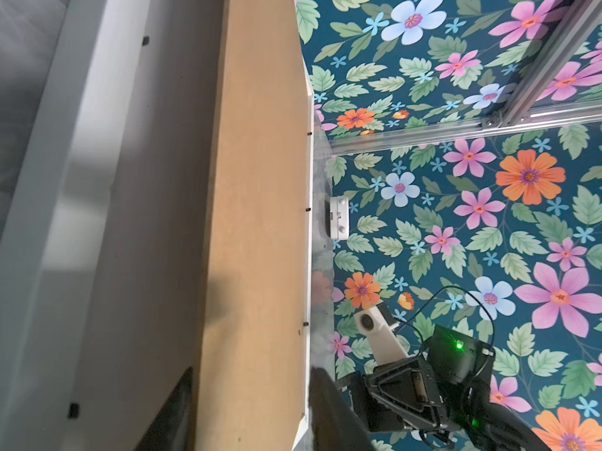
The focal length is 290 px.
Pixel (449, 134) lies at roughly 77.0 cm from the camera.
Pixel (584, 286) sits 67.9 cm from the camera.
Pixel (8, 8) appears at a camera distance of 8.5 cm.
Seen from the camera, pixel (224, 260) lies further off than pixel (336, 426) by about 2.6 cm.
Relative to the camera, pixel (494, 323) sits at a depth of 70.7 cm.
The distance from the camera to pixel (234, 174) is 10.6 cm.
